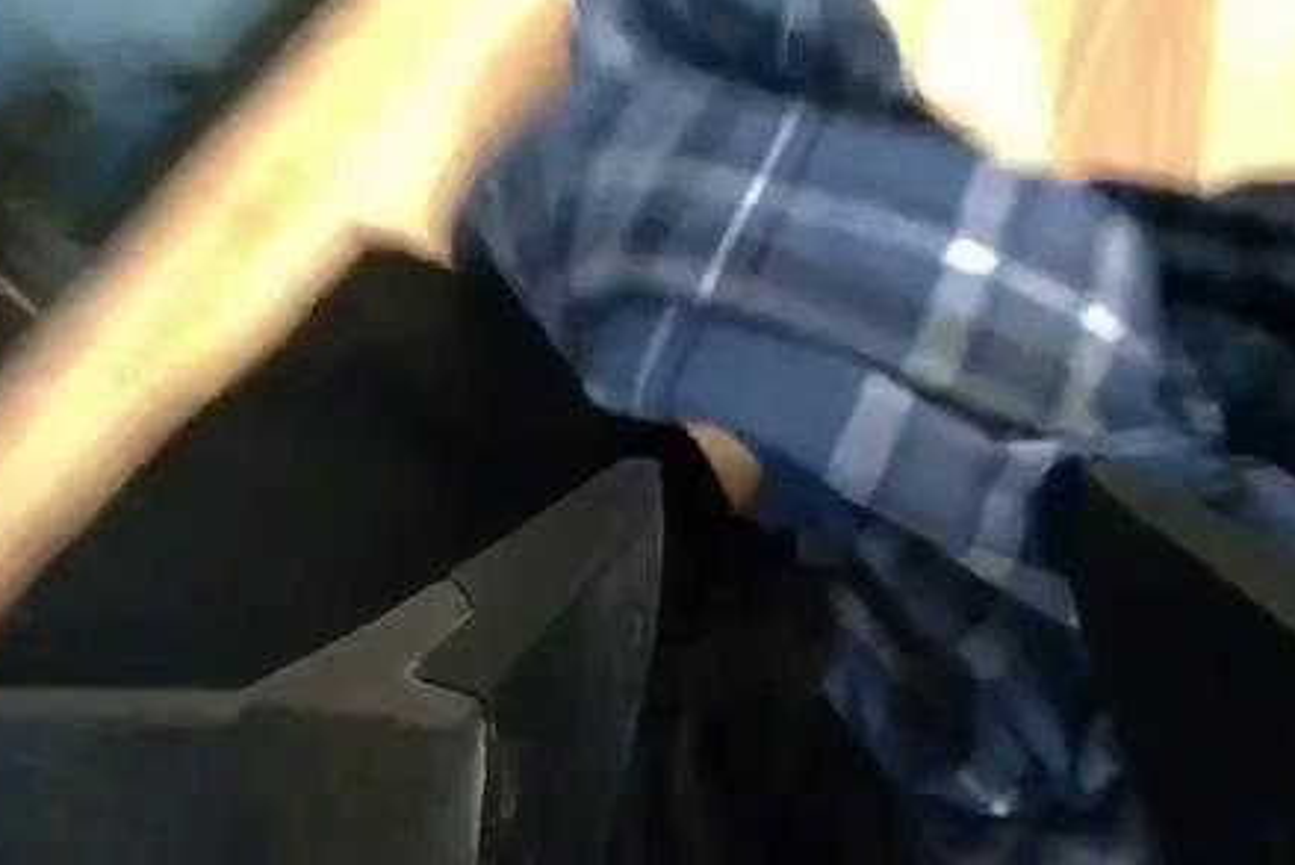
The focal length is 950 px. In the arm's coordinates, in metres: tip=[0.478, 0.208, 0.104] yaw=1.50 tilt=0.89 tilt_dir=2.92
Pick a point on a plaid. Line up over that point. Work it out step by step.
Plaid: at (907, 335)
Where the gripper would land: (859, 498)
Offset right in the picture ~ 0.002 m
Offset up in the picture ~ 0.014 m
Picture right, in the arm's axes = (cos(yaw), sin(yaw)) = (cos(1.50), sin(1.50)) = (0.071, 0.997)
Picture up, in the arm's axes = (-sin(yaw), cos(yaw)) = (-0.997, 0.071)
Move = offset right * picture right + offset up * picture up = 0.002 * (0.071, 0.997) + 0.014 * (-0.997, 0.071) = (-0.014, 0.003) m
Goal = tip + move = (0.478, 0.208) + (-0.014, 0.003) = (0.464, 0.211) m
Length of the move = sqrt((-0.014)**2 + 0.003**2) = 0.014 m
Lined up before the move (within 0.02 m)? 0.014 < 0.02, so yes
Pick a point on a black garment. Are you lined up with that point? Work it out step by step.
Black garment: at (320, 482)
Where the gripper would land: (859, 498)
Offset right in the picture ~ -0.083 m
Offset up in the picture ~ 0.029 m
Picture right, in the arm's axes = (cos(yaw), sin(yaw)) = (cos(1.50), sin(1.50)) = (0.071, 0.997)
Picture up, in the arm's axes = (-sin(yaw), cos(yaw)) = (-0.997, 0.071)
Move = offset right * picture right + offset up * picture up = -0.083 * (0.071, 0.997) + 0.029 * (-0.997, 0.071) = (-0.035, -0.081) m
Goal = tip + move = (0.478, 0.208) + (-0.035, -0.081) = (0.443, 0.127) m
Length of the move = sqrt((-0.035)**2 + (-0.081)**2) = 0.088 m
Lined up (within 0.02 m)? 0.088 >= 0.02, so no
